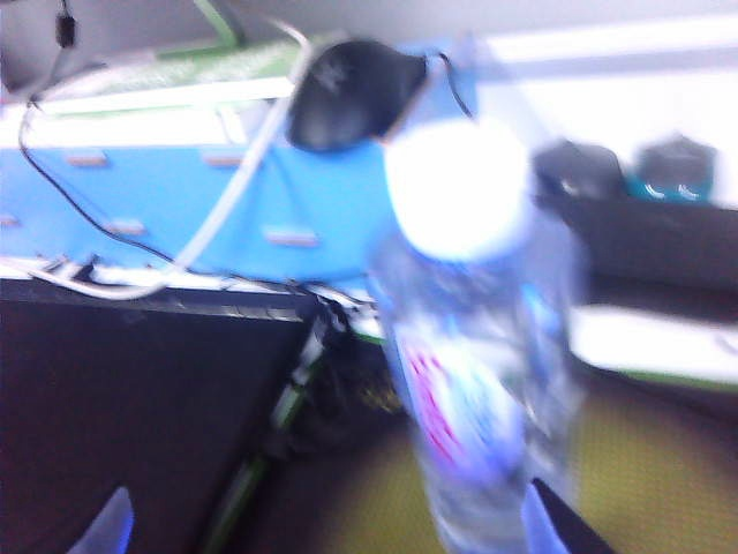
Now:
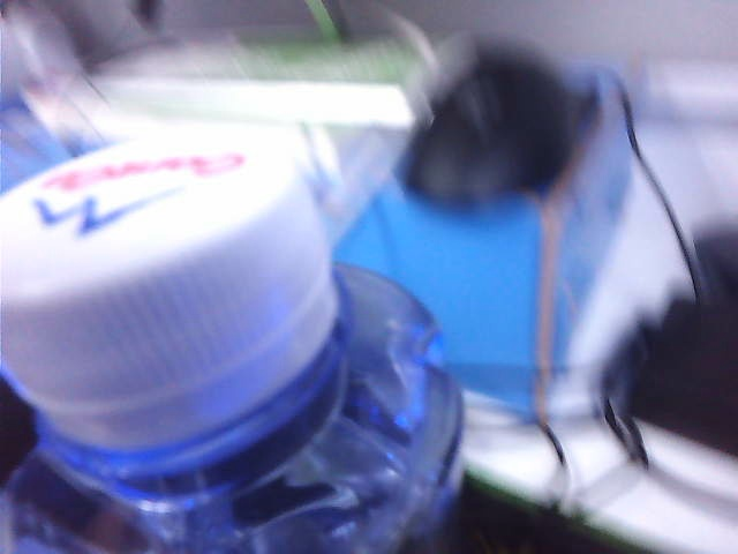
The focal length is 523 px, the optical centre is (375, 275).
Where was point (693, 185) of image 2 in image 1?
[526, 126]
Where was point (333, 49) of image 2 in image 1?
[237, 56]
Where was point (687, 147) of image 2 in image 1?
[516, 98]
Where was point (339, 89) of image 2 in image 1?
[242, 84]
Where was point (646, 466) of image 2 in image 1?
hidden
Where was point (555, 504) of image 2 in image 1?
hidden
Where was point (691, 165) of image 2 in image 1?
[521, 111]
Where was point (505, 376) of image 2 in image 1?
hidden
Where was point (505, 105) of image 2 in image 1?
[352, 79]
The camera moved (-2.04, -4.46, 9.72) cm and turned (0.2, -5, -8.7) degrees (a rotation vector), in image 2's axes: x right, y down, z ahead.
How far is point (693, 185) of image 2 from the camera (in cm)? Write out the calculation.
Match in image 1: (526, 126)
Lens distortion: small
Corrected for the turn = (526, 126) rotated by (-0.2, 5, 8.7) degrees = (598, 152)
Shift in x = 598 - 693 = -95 px
Pixels from centre = 598 - 375 = 223 px
Depth = (focal length * move right - pixels from centre * move ahead) / shift = (523 * (-2.04) - 223 * 9.72) / (-95) = (-1066.92 - 2167.56) / (-95) = -3234.48 / (-95) = 34.0 cm
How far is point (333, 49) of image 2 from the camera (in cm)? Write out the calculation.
Match in image 1: (237, 56)
Lens distortion: small
Corrected for the turn = (237, 56) rotated by (-0.2, 5, 8.7) degrees = (319, 47)
Shift in x = 319 - 333 = -14 px
Pixels from centre = 319 - 375 = -56 px
Depth = (focal length * move right - pixels from centre * move ahead) / shift = (523 * (-2.04) - (-56) * 9.72) / (-14) = (-1066.92 - (-544.32)) / (-14) = -522.6 / (-14) = 37.3 cm
